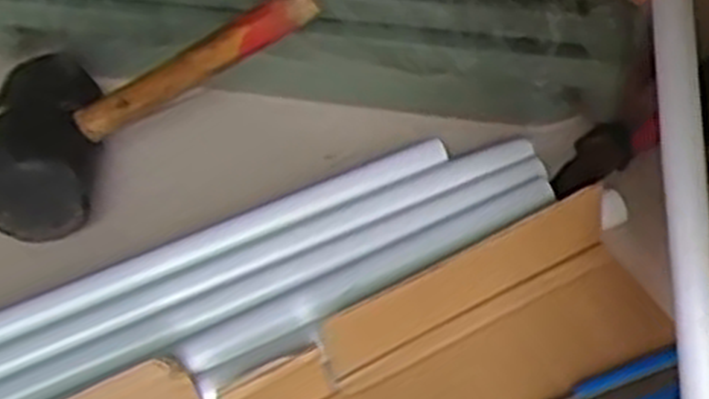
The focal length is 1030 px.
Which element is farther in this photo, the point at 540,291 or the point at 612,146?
the point at 612,146

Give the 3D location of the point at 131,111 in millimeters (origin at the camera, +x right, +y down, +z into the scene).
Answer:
(-133, -52, 631)

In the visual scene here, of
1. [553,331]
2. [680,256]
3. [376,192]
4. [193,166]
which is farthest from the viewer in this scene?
[193,166]

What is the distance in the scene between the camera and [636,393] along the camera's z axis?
1.637ft

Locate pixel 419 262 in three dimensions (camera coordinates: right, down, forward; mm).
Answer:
(36, 35, 571)

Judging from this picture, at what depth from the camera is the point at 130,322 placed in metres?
0.579

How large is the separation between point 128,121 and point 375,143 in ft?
0.534

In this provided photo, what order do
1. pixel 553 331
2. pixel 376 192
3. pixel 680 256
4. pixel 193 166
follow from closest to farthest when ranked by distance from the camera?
1. pixel 680 256
2. pixel 553 331
3. pixel 376 192
4. pixel 193 166

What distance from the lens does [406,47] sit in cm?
62.0

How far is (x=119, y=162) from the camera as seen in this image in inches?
26.22

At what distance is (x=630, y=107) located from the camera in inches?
24.69

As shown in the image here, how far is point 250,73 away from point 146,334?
0.197m

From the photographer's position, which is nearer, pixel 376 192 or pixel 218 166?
pixel 376 192

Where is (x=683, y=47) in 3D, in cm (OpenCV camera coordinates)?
(12.9, -6.0, 39.9)

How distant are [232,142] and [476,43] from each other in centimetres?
18.9

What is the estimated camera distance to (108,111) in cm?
62.7

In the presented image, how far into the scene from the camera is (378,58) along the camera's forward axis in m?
0.638

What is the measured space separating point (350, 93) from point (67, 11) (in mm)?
189

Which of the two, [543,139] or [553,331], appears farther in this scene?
[543,139]

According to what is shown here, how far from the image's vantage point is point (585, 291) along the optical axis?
56.8 centimetres

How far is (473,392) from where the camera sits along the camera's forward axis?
536mm

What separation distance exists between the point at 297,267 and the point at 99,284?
11.3 cm

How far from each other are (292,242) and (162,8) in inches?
7.05
